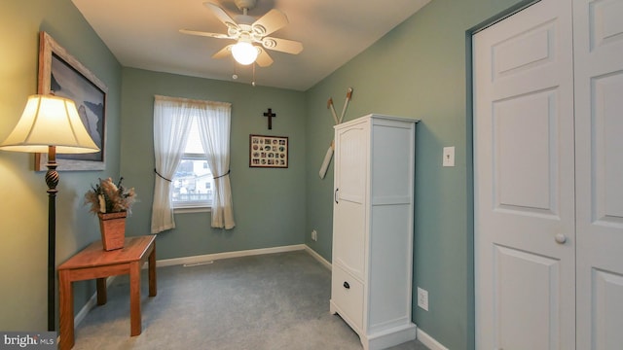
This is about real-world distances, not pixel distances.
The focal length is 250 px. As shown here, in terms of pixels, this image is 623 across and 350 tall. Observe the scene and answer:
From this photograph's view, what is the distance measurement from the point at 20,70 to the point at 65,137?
1.74ft

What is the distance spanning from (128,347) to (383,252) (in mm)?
1903

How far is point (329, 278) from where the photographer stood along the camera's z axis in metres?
2.95

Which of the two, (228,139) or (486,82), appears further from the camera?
(228,139)

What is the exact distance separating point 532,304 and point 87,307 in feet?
10.5

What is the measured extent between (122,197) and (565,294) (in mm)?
2945

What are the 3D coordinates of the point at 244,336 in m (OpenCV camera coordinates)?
(-0.50, 1.21, 1.90)

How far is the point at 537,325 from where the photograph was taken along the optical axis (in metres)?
1.29

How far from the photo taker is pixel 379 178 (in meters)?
1.82

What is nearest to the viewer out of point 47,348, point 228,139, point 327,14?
point 47,348

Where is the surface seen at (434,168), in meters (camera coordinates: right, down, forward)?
(0.88, -0.05, 1.82)

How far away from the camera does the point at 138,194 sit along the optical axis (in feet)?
10.4

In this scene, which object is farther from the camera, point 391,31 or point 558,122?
point 391,31

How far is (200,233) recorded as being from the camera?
3434 mm

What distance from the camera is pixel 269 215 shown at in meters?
3.80

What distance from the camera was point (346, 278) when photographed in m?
2.05

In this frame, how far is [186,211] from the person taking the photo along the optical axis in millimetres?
3377

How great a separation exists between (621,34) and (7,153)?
2915mm

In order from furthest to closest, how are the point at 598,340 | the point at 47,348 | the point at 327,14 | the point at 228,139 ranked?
the point at 228,139, the point at 327,14, the point at 47,348, the point at 598,340

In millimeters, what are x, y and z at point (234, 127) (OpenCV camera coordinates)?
(-1095, -668, 3590)

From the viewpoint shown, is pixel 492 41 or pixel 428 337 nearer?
pixel 492 41

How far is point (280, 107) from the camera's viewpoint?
12.6ft

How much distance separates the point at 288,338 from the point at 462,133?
6.18 feet
